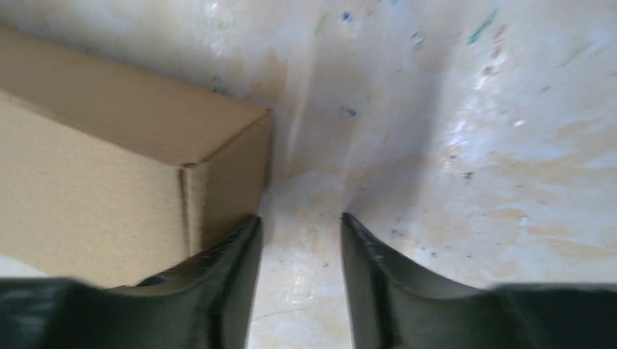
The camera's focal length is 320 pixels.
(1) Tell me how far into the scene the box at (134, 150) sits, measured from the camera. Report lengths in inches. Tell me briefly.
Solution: Roughly 3.6 in from the viewpoint.
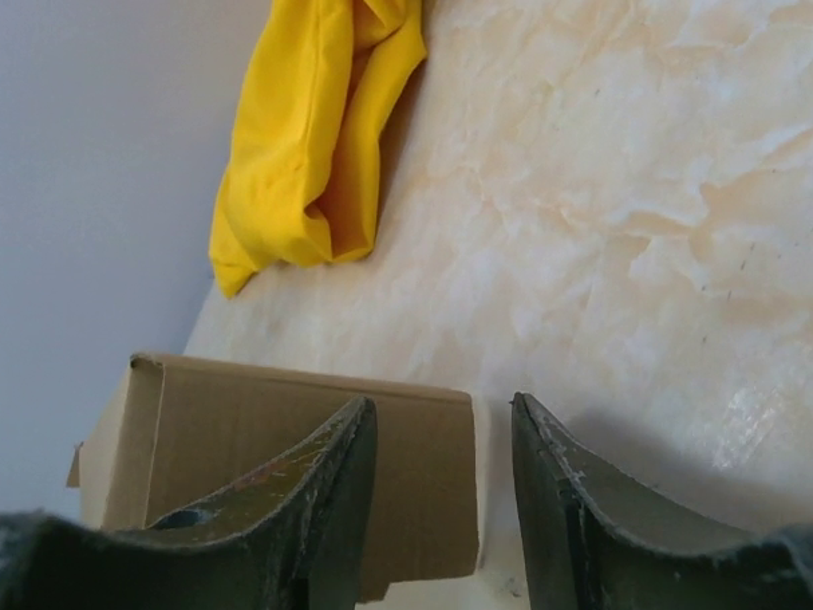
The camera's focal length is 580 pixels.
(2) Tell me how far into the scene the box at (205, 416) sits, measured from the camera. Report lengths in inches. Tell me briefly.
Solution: Roughly 5.1 in from the viewpoint.
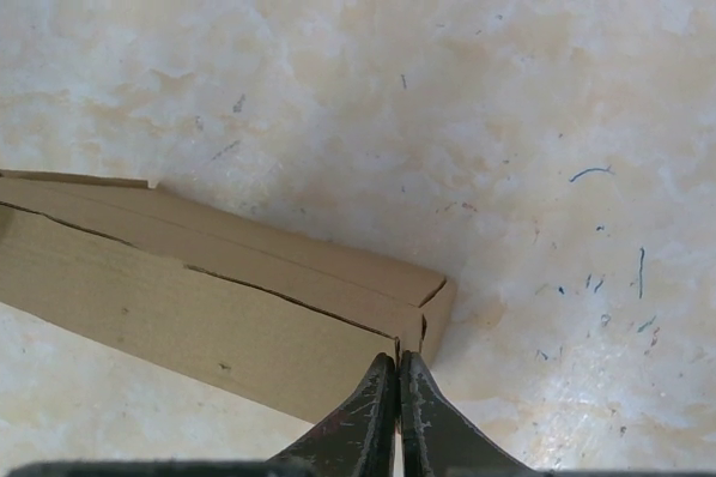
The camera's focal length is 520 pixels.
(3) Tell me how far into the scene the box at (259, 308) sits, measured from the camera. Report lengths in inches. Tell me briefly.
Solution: Roughly 7.1 in from the viewpoint.
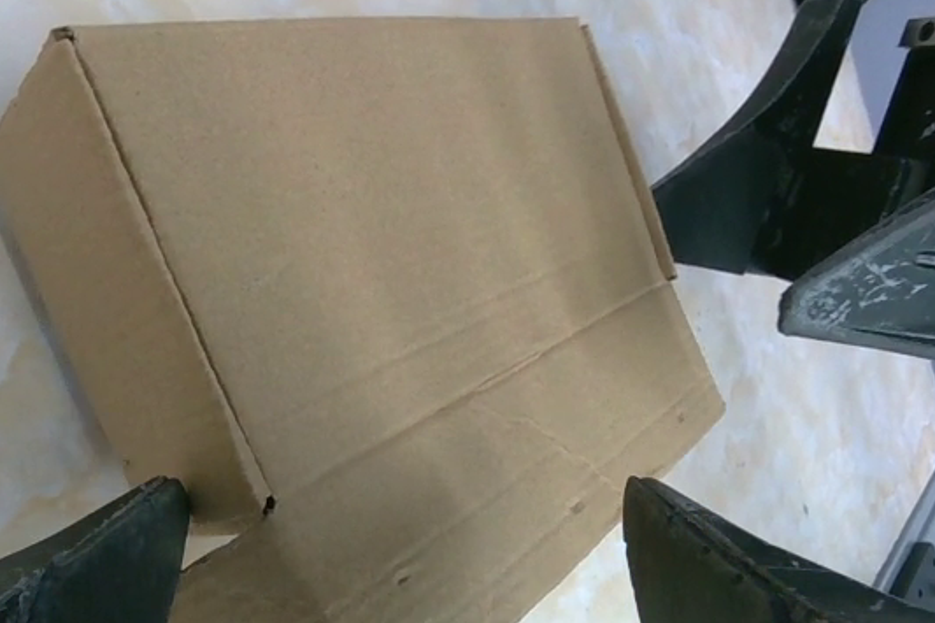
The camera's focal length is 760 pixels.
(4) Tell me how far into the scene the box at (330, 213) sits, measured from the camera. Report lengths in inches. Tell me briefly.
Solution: Roughly 6.3 in from the viewpoint.
